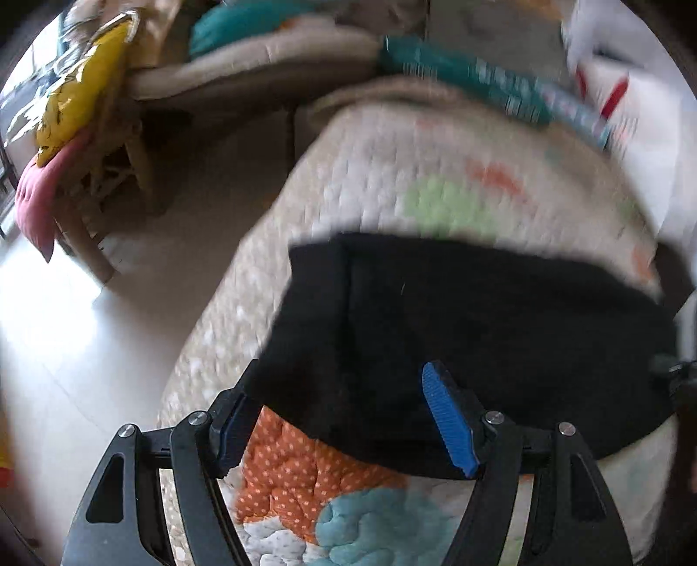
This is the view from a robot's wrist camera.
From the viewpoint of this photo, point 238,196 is 0.690 metres away.
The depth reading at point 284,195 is 0.250 metres.
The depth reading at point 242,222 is 0.639 metres.
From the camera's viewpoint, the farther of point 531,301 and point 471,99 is point 471,99.
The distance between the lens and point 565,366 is 0.136 metres.
